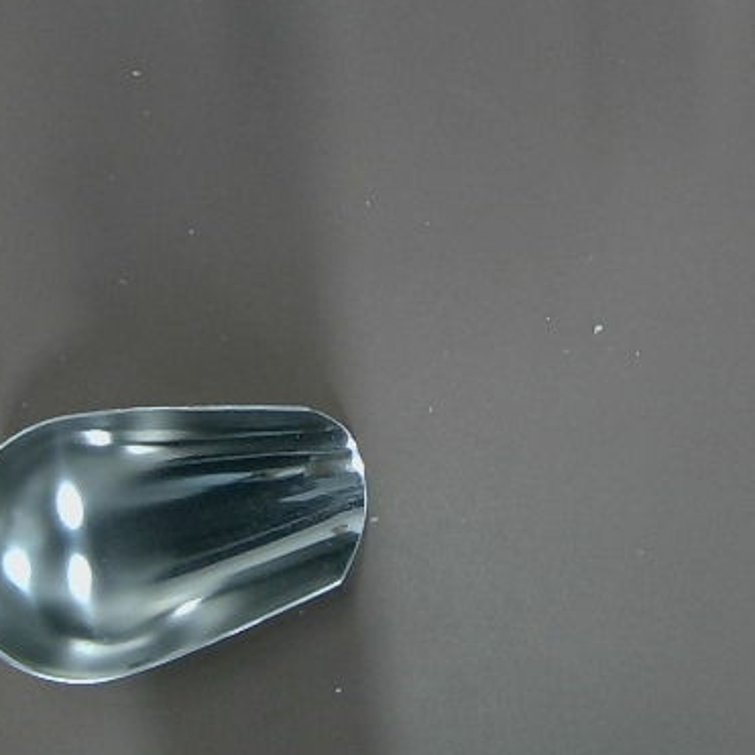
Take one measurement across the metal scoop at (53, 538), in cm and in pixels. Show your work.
True size: about 9.5 cm
Opposite edges: (39, 423), (71, 682)
Size in the image = sqrt((71 - 39)^2 + (682 - 423)^2) = 261 px
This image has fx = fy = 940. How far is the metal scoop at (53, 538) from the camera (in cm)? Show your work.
Distance from the camera = focal length * true size / size in the image = 940 * 9.5 / 261 = 34.2 cm
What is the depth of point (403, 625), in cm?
36.8
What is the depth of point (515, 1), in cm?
34.6
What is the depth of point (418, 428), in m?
0.36
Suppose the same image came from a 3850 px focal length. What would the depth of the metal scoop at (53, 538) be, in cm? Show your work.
Distance from the camera = focal length * true size / size in the image = 3850 * 9.5 / 261 = 140.1 cm
